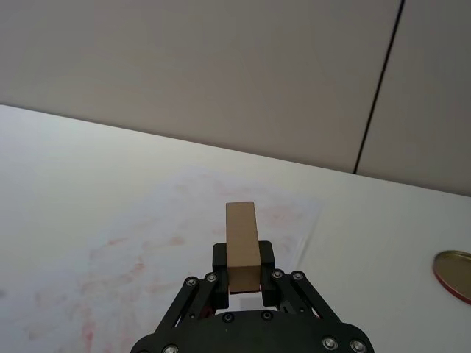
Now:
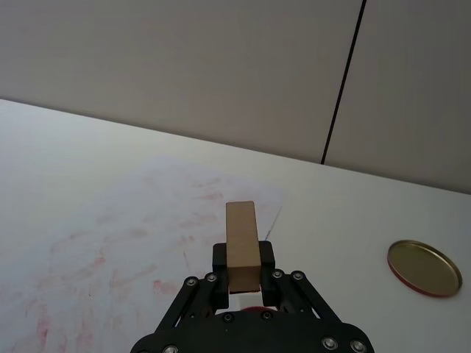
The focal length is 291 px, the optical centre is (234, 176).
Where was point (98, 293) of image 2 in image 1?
[139, 299]
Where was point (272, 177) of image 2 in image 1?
[305, 186]
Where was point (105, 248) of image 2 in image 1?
[143, 255]
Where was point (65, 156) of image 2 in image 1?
[100, 165]
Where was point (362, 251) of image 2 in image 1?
[405, 261]
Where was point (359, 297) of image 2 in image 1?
[406, 310]
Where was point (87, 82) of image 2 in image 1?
[121, 96]
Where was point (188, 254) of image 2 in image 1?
hidden
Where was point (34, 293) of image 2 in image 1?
[77, 296]
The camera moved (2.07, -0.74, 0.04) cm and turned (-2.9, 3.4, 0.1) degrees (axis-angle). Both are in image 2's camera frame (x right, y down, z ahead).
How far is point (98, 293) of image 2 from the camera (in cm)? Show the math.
Same point in image 1: (139, 299)
Lens distortion: small
With the camera's turn undone = (139, 299) rotated by (2.9, -3.4, -0.1) degrees = (122, 285)
Shift in x = 122 - 98 = 24 px
Pixels from centre = 122 - 234 = -112 px
Depth = (focal length * move right - pixels from centre * move ahead) / shift = (291 * 2.07 - (-112) * 0.04) / 24 = (602.37 - (-4.48)) / 24 = 606.85 / 24 = 25.3 cm
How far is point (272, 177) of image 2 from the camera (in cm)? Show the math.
Same point in image 1: (305, 186)
Lens distortion: small
With the camera's turn undone = (305, 186) rotated by (2.9, -3.4, -0.1) degrees = (287, 171)
Shift in x = 287 - 272 = 15 px
Pixels from centre = 287 - 234 = 53 px
Depth = (focal length * move right - pixels from centre * move ahead) / shift = (291 * 2.07 - 53 * 0.04) / 15 = (602.37 - 2.12) / 15 = 600.25 / 15 = 40.0 cm
